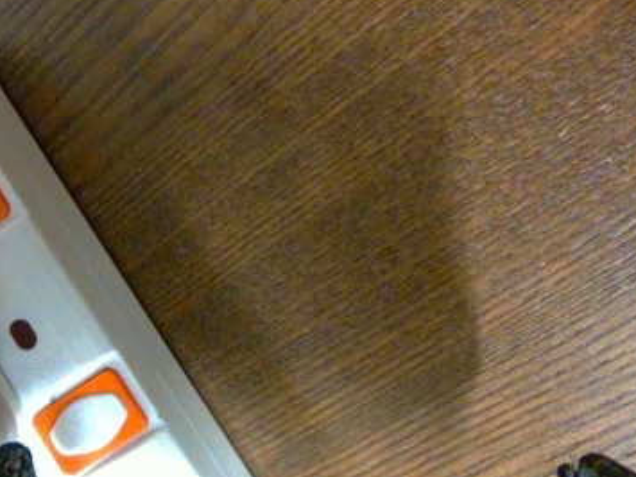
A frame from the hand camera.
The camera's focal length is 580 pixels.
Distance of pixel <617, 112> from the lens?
4 inches, roughly.
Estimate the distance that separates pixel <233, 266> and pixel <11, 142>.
Approximately 2 inches.
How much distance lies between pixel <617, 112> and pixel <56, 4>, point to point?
I get 5 inches.
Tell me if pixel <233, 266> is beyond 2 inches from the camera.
yep
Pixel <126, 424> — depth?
That's 5 inches.
